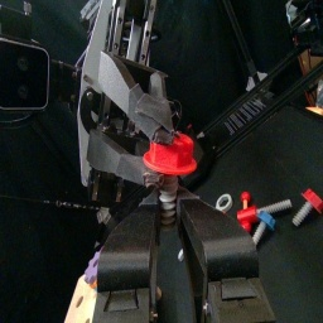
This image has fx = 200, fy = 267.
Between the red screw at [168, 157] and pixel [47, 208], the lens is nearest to the red screw at [168, 157].
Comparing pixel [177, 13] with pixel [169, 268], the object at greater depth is pixel [177, 13].
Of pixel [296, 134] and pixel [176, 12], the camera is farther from pixel [176, 12].
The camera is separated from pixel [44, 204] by 67.4 cm.
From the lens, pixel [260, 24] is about 72.0 cm away.
